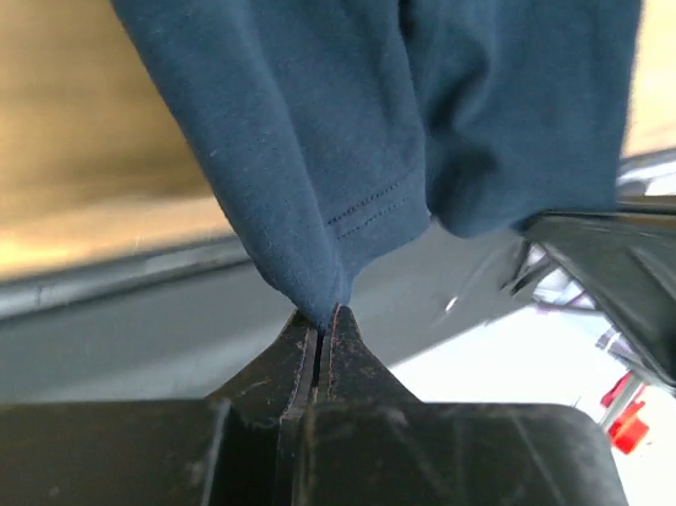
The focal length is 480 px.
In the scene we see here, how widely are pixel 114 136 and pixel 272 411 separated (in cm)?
12.8

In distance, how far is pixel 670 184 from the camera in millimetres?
539

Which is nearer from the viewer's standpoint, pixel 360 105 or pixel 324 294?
pixel 324 294

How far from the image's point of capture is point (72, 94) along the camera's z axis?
148 mm

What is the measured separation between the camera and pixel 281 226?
0.362 ft

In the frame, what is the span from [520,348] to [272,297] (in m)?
0.363

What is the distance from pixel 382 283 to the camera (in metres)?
0.298

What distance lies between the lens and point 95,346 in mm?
200

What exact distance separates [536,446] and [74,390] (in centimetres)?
22.0

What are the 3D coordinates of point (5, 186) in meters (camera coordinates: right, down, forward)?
(-0.104, -0.021, 0.150)

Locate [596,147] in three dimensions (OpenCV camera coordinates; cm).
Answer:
(9.4, -3.8, 17.2)

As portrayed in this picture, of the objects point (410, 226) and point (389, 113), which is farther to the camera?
point (410, 226)

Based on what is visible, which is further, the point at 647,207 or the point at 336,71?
the point at 647,207

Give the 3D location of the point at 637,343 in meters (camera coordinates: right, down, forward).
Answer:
(0.112, 0.034, 0.176)

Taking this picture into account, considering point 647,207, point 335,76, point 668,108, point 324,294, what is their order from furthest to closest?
1. point 668,108
2. point 647,207
3. point 335,76
4. point 324,294

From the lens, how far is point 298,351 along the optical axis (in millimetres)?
102

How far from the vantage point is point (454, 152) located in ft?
0.596

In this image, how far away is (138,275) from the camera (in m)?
0.194

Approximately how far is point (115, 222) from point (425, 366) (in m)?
0.288

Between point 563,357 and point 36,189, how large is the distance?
2.136ft

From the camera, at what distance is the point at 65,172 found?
0.159 m

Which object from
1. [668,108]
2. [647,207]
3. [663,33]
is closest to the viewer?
[647,207]

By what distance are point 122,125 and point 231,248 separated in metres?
0.071
